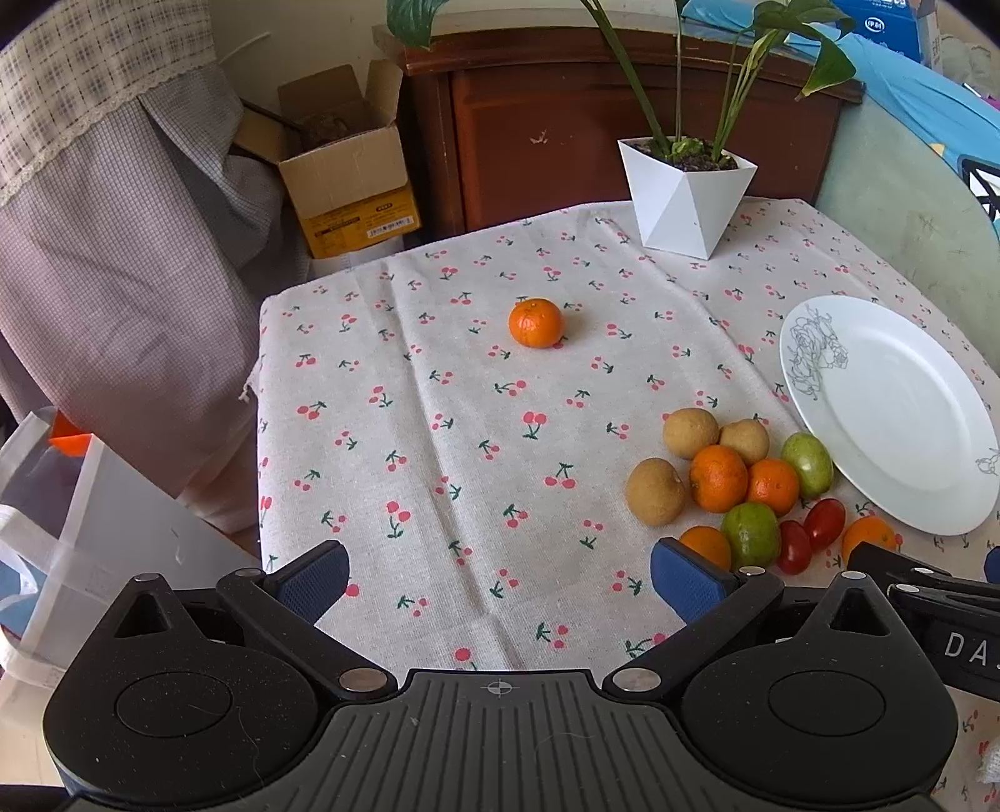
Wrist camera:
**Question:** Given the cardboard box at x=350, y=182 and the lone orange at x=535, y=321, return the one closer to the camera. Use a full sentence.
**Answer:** The nearer to the camera, of the cardboard box at x=350, y=182 and the lone orange at x=535, y=321, is the lone orange.

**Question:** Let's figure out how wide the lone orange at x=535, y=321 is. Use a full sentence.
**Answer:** The lone orange at x=535, y=321 is approximately 34 mm in width.

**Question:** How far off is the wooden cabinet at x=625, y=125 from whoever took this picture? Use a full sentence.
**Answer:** Looking through the camera, the wooden cabinet at x=625, y=125 is about 318 mm away.

